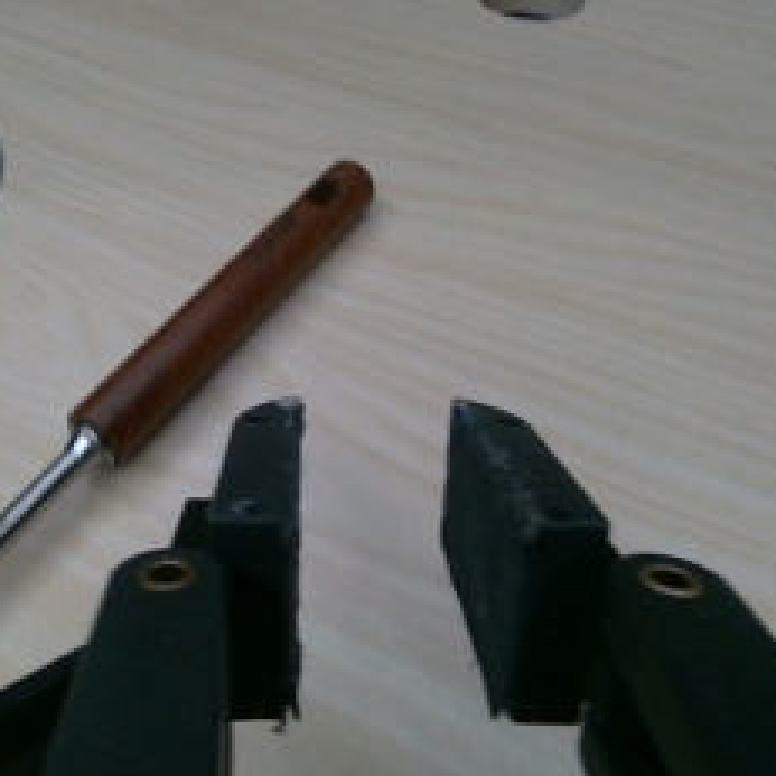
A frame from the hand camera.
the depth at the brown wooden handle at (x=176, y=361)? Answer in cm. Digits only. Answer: 18.7
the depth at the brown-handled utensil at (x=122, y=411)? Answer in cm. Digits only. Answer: 17.6
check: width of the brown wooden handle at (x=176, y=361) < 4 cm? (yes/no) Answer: Yes
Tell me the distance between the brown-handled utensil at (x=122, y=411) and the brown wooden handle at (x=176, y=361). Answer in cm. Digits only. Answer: 2.0
